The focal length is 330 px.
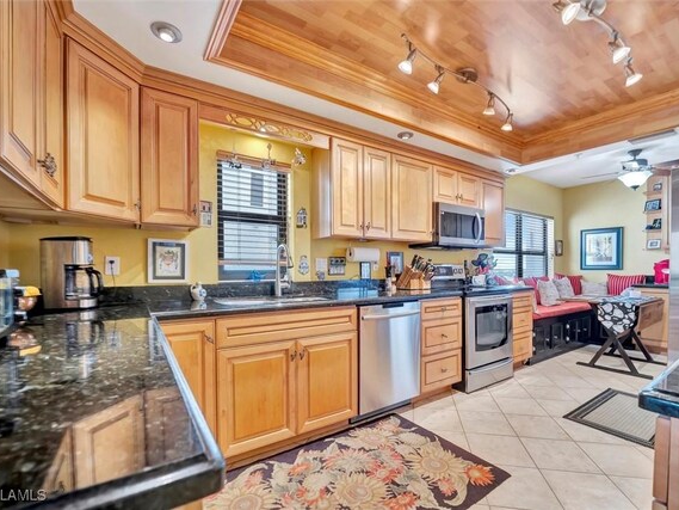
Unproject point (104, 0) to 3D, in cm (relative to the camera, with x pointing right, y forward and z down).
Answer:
(-100, 143, -108)

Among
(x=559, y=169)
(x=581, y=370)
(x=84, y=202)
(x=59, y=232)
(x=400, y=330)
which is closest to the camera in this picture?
(x=84, y=202)

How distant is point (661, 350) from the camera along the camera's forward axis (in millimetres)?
4120

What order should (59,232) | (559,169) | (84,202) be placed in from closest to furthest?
(84,202), (59,232), (559,169)

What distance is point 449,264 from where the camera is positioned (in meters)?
3.82

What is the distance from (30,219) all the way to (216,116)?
3.83 ft

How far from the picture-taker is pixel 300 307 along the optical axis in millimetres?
2068

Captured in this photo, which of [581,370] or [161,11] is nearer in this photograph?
[161,11]

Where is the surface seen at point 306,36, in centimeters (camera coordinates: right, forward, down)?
(-21, 208, -137)

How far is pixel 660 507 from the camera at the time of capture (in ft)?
3.03

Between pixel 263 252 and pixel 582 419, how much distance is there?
273 centimetres

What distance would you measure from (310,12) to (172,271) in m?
1.82

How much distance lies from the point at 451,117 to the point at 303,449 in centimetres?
293

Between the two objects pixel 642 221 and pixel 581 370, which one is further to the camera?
pixel 642 221

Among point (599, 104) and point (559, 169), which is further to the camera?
point (559, 169)

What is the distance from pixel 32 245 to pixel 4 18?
4.33 ft

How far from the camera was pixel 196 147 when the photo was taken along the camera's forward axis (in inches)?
82.1

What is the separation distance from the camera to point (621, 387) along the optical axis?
9.87 feet

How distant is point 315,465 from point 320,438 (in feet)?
0.96

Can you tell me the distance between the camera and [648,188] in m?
4.54

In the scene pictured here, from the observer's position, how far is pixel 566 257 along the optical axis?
5.81 m

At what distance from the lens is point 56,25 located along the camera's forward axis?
4.76ft

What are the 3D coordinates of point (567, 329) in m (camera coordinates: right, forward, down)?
(3.05, 4.35, 0.99)
